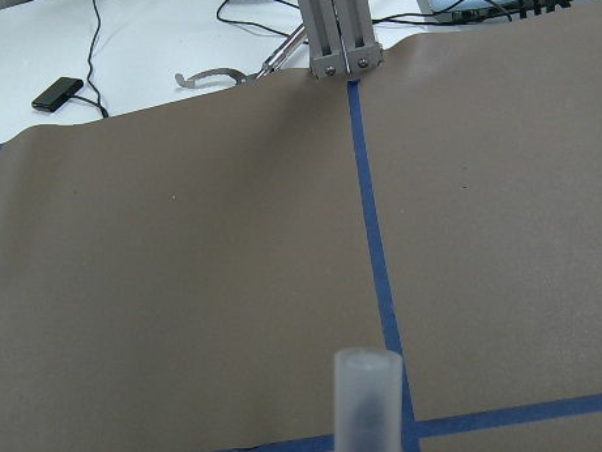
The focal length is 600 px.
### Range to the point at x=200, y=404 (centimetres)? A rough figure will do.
About 39cm

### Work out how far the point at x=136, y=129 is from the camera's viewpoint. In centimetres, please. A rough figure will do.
About 63cm

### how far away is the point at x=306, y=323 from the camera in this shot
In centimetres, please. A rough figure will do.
About 41cm

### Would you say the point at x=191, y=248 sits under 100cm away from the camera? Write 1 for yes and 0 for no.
1

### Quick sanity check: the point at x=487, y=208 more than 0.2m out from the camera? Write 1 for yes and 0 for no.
1

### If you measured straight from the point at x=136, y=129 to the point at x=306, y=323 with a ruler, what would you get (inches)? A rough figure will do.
About 13in

